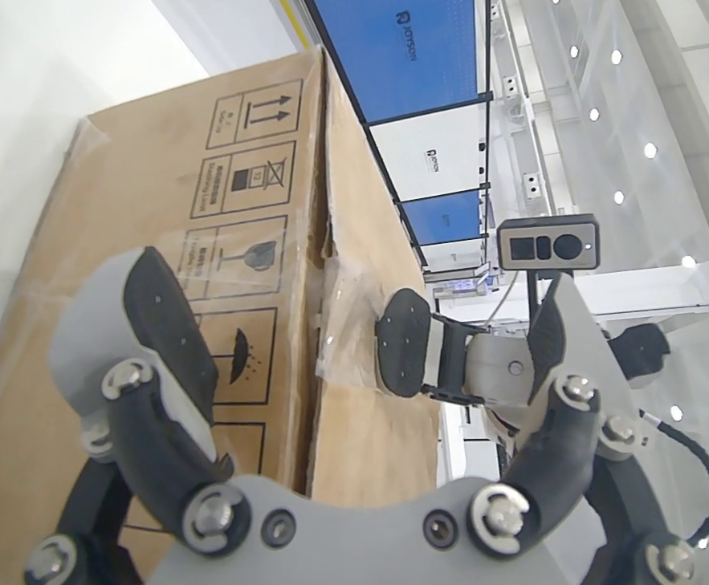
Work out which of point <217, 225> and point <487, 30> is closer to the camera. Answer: Point <217, 225> is closer to the camera.
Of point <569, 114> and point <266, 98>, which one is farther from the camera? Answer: Point <569, 114>, it's more distant.
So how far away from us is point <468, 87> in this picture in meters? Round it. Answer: Estimated at 2.7 m.
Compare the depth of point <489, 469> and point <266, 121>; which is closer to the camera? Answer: Closer: point <266, 121>
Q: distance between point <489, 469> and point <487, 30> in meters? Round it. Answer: Roughly 3.0 m in a straight line.
